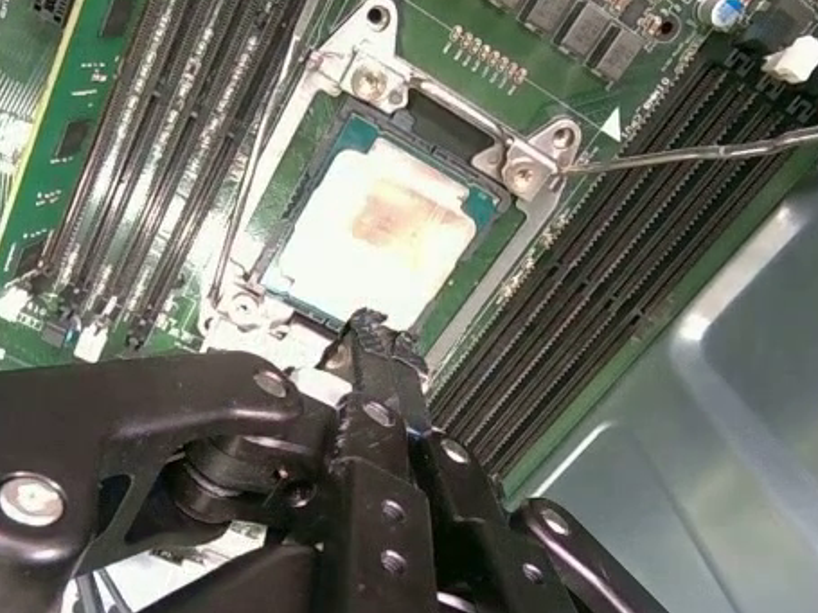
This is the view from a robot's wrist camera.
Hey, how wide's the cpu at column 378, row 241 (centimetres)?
About 4.4 centimetres.
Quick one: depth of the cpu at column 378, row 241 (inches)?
Estimated at 7.5 inches.
